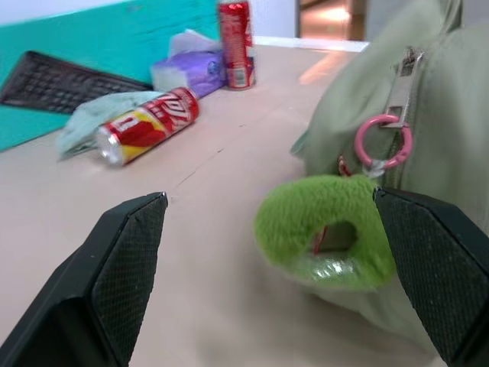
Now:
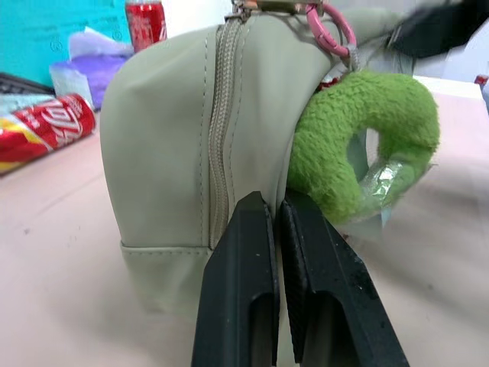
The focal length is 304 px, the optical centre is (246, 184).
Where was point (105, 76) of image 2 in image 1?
[198, 71]
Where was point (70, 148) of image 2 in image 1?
[182, 134]
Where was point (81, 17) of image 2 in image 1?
[173, 19]
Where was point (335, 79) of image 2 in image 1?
moved
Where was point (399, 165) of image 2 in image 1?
moved
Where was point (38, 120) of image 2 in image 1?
[160, 111]
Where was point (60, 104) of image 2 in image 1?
[174, 97]
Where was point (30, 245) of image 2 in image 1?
[179, 210]
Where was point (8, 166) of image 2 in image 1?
[140, 150]
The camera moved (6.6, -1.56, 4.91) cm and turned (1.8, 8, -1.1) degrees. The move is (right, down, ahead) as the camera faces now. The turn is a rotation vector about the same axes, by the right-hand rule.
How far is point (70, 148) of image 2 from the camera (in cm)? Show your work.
In image 1: (182, 134)
Lens distortion: small
With the camera's turn undone = (182, 134) rotated by (-1.8, -8, 1.1) degrees = (137, 140)
Parallax in x = 137 - 70 = 67 px
Pixels from centre = 137 - 246 = -109 px
Depth = (focal length * move right - pixels from centre * move ahead) / parallax = (304 * 6.6 - (-109) * 4.91) / 67 = (2006.4 - (-535.19)) / 67 = 2541.59 / 67 = 37.9 cm
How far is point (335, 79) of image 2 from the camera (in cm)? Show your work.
In image 1: it moved, so can't triangulate
Depth: about 10.2 cm
